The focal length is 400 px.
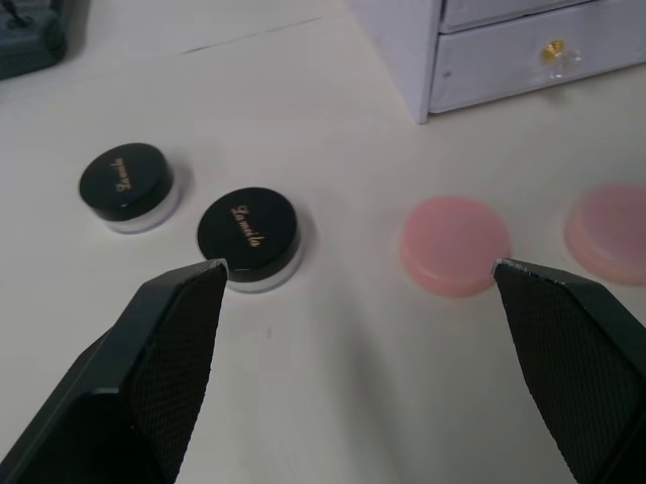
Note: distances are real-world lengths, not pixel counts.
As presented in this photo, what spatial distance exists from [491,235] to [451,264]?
0.026 m

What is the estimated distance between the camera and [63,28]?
1.117ft

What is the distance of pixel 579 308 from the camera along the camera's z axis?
0.225 ft

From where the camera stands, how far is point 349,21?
0.344 meters

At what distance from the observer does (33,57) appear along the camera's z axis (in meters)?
0.326

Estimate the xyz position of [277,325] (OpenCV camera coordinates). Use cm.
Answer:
(-2.4, 4.3, 19.6)

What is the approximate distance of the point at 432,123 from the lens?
263 mm

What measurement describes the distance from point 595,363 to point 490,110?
236 mm

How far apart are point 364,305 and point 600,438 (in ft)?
0.446

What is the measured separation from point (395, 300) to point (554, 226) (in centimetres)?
9.6

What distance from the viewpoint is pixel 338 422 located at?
0.167 m

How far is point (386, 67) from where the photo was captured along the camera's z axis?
29.2 cm

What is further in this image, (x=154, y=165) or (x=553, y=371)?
(x=154, y=165)

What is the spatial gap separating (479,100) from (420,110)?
0.135 feet

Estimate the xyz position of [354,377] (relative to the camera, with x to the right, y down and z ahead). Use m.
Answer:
(0.013, 0.063, 0.177)

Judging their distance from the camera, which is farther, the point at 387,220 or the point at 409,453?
the point at 387,220

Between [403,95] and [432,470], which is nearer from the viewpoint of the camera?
[432,470]

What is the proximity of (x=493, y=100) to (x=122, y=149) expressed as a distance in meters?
0.237

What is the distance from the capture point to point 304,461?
0.523 feet

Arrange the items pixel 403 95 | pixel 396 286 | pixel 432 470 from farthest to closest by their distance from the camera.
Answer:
pixel 403 95 → pixel 396 286 → pixel 432 470

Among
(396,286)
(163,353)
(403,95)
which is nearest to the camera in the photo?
(163,353)

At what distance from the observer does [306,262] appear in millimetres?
215

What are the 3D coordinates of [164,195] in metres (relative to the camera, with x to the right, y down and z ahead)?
(-0.093, -0.024, 0.227)
